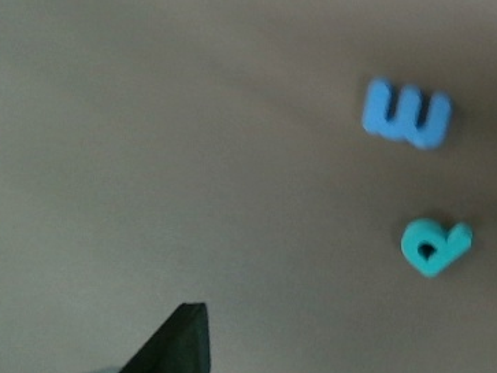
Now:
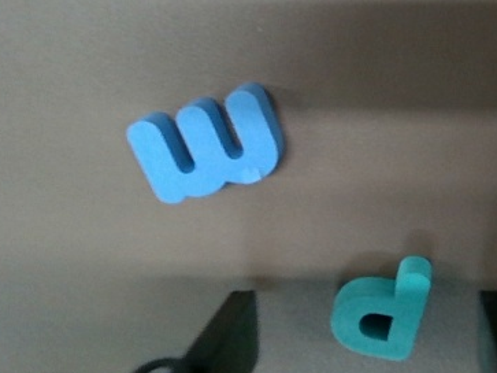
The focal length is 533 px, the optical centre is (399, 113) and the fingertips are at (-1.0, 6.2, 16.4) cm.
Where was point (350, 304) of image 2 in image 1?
[417, 231]
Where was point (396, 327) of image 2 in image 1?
[435, 256]
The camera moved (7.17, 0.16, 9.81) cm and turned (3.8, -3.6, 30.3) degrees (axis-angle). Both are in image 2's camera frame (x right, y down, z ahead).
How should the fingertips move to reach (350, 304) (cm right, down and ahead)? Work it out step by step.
In image 1: (417, 231)
Lens distortion: small
With the camera's turn undone = (417, 231) rotated by (-3.8, 3.6, -30.3) degrees = (517, 233)
Shift in x = 517 - 350 = 167 px
Pixels from centre = 517 - 399 = 118 px
Depth = (focal length * move right - pixels from centre * move ahead) / shift = (533 * 7.17 - 118 * 9.81) / 167 = (3821.61 - 1157.58) / 167 = 2664.03 / 167 = 16.0 cm
Right of the camera = (x - centre x) * depth / focal length = (350 - 399) * 16.0 / 533 = -1.5 cm
Down from the camera = (y - centre y) * depth / focal length = (304 - 113) * 16.0 / 533 = 5.7 cm
Offset = (right, down, depth) - fingertips = (-1.5, 5.7, 16.0) - (-1.0, 6.2, 16.4) = (-0.5, -0.5, -0.4) cm
If I closed now, would that point be between the fingertips? yes
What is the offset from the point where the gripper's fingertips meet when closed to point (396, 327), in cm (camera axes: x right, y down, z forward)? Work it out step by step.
In image 1: (435, 256)
Lens distortion: small
With the camera's turn undone = (435, 256) rotated by (-3.8, 3.6, -30.3) degrees = (547, 247)
Shift in x = 547 - 396 = 151 px
Pixels from centre = 547 - 399 = 148 px
Depth = (focal length * move right - pixels from centre * move ahead) / shift = (533 * 7.17 - 148 * 9.81) / 151 = (3821.61 - 1451.88) / 151 = 2369.73 / 151 = 15.7 cm
Right of the camera = (x - centre x) * depth / focal length = (396 - 399) * 15.7 / 533 = -0.1 cm
Down from the camera = (y - centre y) * depth / focal length = (327 - 113) * 15.7 / 533 = 6.3 cm
Offset = (right, down, depth) - fingertips = (-0.1, 6.3, 15.7) - (-1.0, 6.2, 16.4) = (0.9, 0.1, -0.7) cm
If I closed now, would that point be between the fingertips? yes
